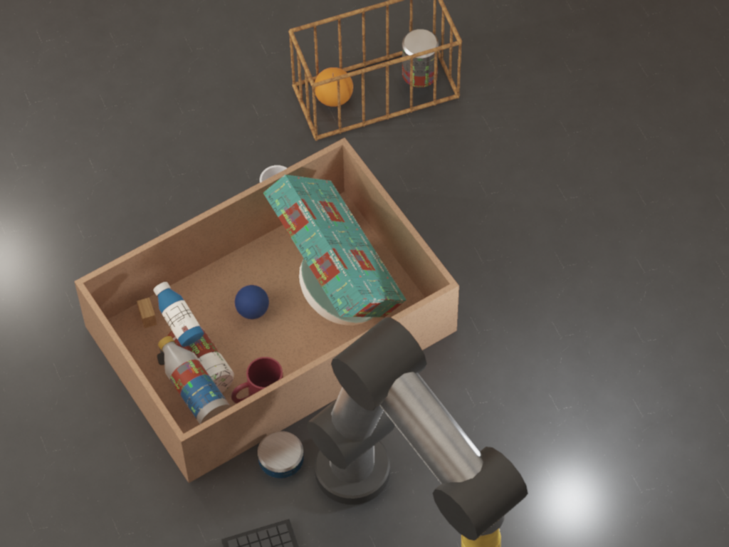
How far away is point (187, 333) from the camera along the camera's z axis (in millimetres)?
4069

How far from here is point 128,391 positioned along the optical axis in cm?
415.5

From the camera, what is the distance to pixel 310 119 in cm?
447.8

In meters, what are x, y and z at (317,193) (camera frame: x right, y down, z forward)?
(-0.090, -0.152, 4.138)

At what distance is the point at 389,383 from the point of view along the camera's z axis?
3.539 meters

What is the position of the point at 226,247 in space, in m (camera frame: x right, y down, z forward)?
(-0.272, -0.051, 4.284)

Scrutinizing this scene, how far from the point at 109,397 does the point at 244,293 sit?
1.071 feet

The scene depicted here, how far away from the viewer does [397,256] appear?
428.0 cm

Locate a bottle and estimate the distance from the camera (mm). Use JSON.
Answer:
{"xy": [192, 381], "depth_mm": 4016}

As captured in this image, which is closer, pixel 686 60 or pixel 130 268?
pixel 130 268

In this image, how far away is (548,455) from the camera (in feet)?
13.371

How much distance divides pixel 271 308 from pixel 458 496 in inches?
32.63

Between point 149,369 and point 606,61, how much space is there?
1.169m

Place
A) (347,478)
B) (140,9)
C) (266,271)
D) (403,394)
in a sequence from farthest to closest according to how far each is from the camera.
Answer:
(140,9) > (266,271) > (347,478) > (403,394)

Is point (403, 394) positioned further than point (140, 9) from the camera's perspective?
No

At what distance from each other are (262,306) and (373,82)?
2.000 ft

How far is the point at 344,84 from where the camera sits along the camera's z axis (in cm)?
444.3

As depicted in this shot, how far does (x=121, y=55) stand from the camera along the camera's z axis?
179.84 inches
